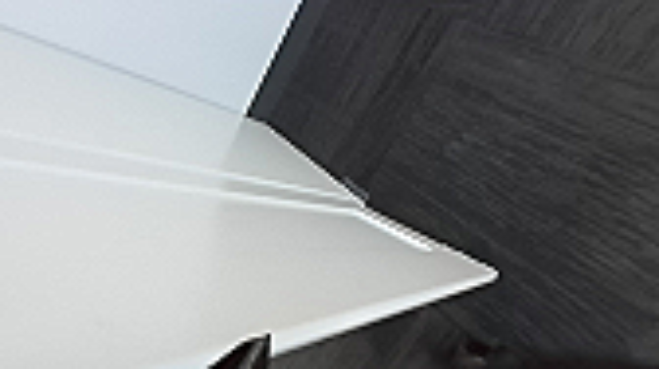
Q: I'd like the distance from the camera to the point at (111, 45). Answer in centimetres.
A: ~91.0 centimetres
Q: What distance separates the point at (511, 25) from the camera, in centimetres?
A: ~84.1 centimetres
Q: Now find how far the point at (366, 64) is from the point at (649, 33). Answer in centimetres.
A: ~65.7 centimetres
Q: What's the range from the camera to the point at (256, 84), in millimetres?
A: ~1258 millimetres
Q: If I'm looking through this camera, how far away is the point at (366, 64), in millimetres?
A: ~1084 millimetres
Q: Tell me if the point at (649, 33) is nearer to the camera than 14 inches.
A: no
